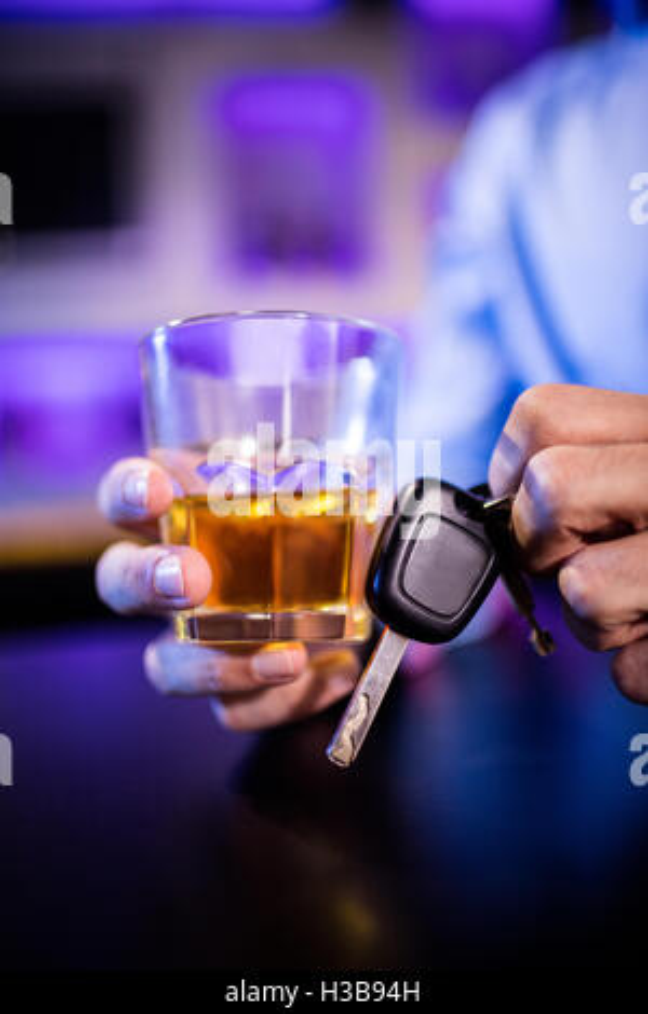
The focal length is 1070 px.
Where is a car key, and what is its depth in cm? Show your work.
Location: (430, 587)
Edge pixels: (333, 762), (487, 488)
Span in the image = sqrt((487 - 333)**2 + (762 - 488)**2) = 314 px
Actual span ~ 8.1 cm
Distance from the camera = focal length * actual span / span in the image = 1070 * 8.1 / 314 = 27.6 cm
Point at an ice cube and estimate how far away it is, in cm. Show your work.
Location: (312, 477)
Edge pixels: (275, 482), (351, 475)
Span in the image = sqrt((351 - 275)**2 + (482 - 475)**2) = 76 px
Actual span ~ 2.1 cm
Distance from the camera = focal length * actual span / span in the image = 1070 * 2.1 / 76 = 29.6 cm
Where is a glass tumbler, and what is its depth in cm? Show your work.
Location: (275, 467)
Edge pixels: (262, 311), (288, 639)
Span in the image = sqrt((288 - 262)**2 + (639 - 311)**2) = 329 px
Actual span ~ 9.2 cm
Distance from the camera = focal length * actual span / span in the image = 1070 * 9.2 / 329 = 29.9 cm
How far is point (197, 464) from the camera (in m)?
0.304
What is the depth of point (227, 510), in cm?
29.5
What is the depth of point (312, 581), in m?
0.299
